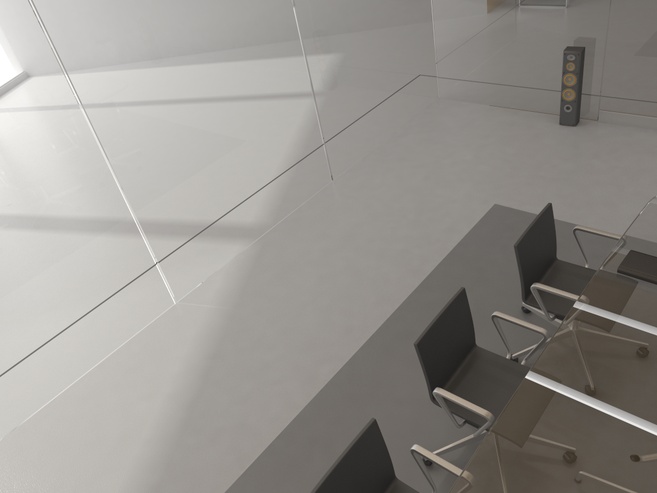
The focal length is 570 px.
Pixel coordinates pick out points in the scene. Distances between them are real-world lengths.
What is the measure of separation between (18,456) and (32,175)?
1.70m

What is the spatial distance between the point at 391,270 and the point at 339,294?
1.40 feet

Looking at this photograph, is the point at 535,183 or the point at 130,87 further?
the point at 535,183

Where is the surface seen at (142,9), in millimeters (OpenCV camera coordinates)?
(-1145, -1453, 3496)

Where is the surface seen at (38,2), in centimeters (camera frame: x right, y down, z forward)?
(-156, -131, 306)

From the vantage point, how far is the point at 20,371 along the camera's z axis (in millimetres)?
3563

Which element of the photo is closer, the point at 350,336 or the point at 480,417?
the point at 480,417

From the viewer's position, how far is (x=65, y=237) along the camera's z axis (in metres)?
3.54

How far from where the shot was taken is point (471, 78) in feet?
19.4

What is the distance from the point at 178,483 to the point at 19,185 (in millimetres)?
1895

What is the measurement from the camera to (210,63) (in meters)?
3.97

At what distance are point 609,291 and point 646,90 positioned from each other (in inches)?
120

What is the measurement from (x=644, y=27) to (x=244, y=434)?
4.35 metres

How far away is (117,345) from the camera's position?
405cm

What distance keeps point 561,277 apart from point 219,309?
2.35m

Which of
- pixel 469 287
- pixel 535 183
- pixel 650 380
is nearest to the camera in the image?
pixel 650 380

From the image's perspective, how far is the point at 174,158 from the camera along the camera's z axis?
3.97 m

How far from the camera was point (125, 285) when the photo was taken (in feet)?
13.0

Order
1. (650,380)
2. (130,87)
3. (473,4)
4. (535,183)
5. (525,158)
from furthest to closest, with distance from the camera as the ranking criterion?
(473,4) → (525,158) → (535,183) → (130,87) → (650,380)

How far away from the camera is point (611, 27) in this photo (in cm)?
474

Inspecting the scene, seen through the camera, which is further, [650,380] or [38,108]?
[38,108]

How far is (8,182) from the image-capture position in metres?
3.20

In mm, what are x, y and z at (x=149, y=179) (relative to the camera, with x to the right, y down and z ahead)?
(-1215, -456, 3870)
